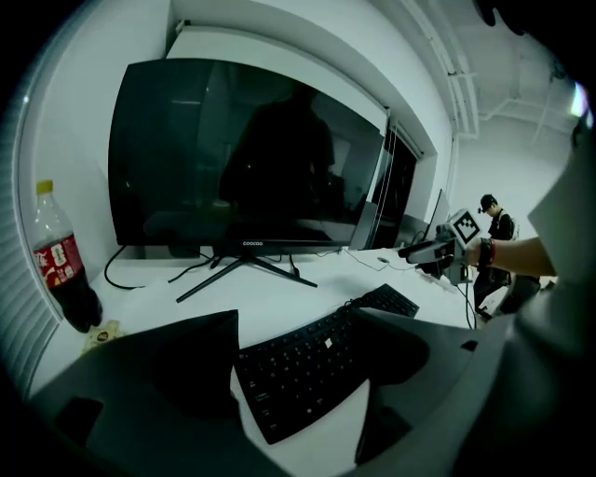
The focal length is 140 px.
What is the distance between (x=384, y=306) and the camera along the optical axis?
0.972ft

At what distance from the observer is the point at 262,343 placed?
0.181 metres

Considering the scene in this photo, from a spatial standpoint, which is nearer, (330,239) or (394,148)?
(330,239)

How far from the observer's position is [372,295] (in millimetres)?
335

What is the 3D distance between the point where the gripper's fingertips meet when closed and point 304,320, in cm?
19.3

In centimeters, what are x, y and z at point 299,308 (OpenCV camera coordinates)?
(0.4, 15.6, 29.4)

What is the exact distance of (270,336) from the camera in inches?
8.56

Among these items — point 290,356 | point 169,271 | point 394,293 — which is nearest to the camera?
point 290,356

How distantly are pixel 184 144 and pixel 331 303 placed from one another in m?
0.448

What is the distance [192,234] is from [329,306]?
0.343 metres

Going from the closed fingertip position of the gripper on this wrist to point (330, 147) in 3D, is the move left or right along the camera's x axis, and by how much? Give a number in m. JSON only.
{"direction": "right", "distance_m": 0.064}

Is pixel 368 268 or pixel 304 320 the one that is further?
pixel 368 268

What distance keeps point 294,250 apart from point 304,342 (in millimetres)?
356

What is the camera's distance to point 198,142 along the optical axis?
0.185 m

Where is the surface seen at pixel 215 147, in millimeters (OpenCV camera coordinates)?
(-144, -159, 201)

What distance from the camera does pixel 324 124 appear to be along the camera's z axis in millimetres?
250

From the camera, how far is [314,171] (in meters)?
0.293

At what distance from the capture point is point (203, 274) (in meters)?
0.328

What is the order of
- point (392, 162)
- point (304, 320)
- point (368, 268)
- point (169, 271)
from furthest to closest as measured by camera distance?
point (392, 162) → point (368, 268) → point (169, 271) → point (304, 320)

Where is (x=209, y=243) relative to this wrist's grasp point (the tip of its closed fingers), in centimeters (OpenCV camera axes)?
(-19.7, -4.3, 16.2)

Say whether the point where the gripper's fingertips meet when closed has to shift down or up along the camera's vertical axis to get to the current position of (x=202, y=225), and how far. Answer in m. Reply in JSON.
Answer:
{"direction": "up", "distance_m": 0.079}

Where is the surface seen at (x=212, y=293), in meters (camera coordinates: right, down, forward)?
(-0.191, 0.125, 0.278)

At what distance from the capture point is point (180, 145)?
0.173m

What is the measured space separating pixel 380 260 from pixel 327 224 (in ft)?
1.471

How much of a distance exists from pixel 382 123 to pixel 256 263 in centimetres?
116.2

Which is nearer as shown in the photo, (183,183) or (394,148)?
(183,183)

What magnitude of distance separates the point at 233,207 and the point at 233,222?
0.031 metres
